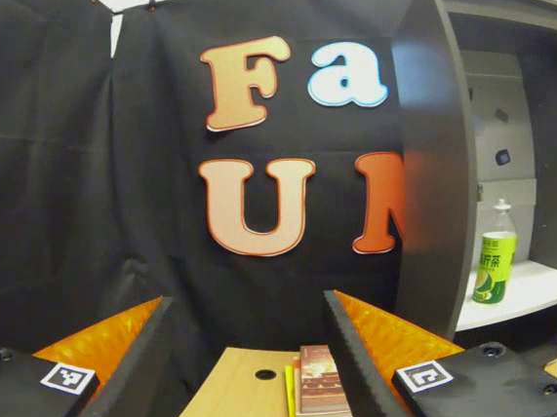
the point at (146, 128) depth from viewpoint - 35.7 in
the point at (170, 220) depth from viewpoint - 37.8 in
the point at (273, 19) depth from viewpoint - 32.5 in
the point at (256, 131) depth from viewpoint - 34.0 in
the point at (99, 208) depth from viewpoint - 32.5 in
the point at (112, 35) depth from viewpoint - 33.7 in
